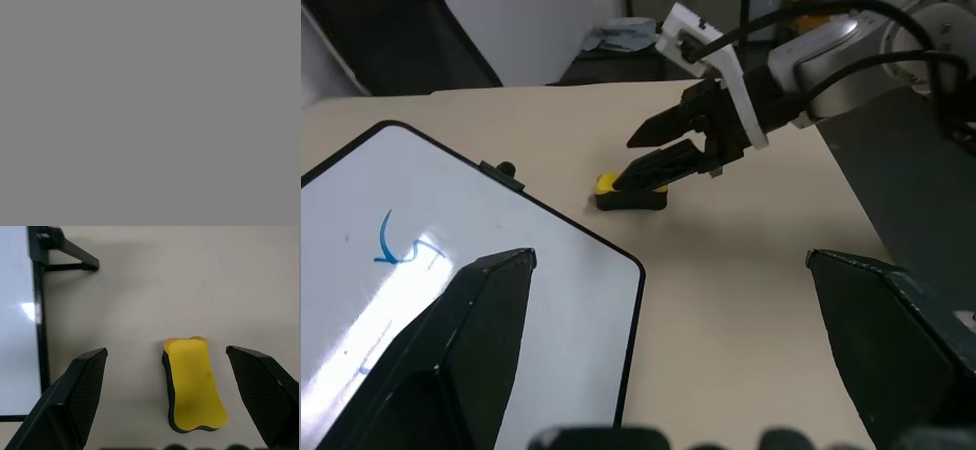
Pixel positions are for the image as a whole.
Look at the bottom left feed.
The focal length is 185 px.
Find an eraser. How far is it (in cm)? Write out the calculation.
Pixel: (193, 385)
Opposite edges: (189, 338), (199, 429)
Span in the image = √((199 - 189)² + (429 - 338)²) = 92 px
True span ≈ 7.2 cm
Depth = focal length · true span / span in the image = 185 · 7.2 / 92 = 14.5 cm
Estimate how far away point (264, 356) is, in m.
0.08
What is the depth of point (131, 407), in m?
0.15
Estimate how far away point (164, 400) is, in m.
0.15
